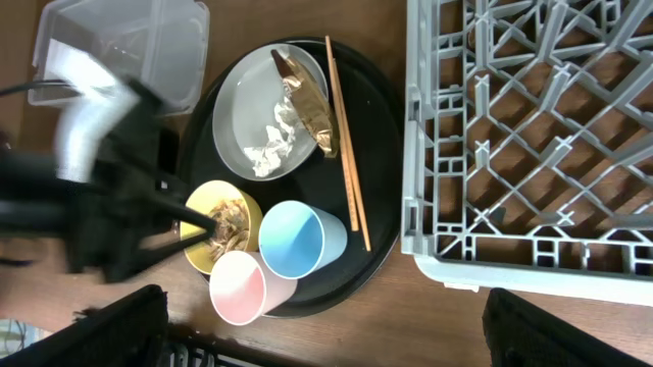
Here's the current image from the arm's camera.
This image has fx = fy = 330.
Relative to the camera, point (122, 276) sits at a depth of 22.2 centimeters.
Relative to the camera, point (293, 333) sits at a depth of 41.5 centimeters.
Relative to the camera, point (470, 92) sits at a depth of 34.4 centimeters.
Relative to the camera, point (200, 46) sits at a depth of 53.6 centimeters.
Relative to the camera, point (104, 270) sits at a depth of 21.8 centimeters.
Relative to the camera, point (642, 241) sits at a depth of 26.6 centimeters.
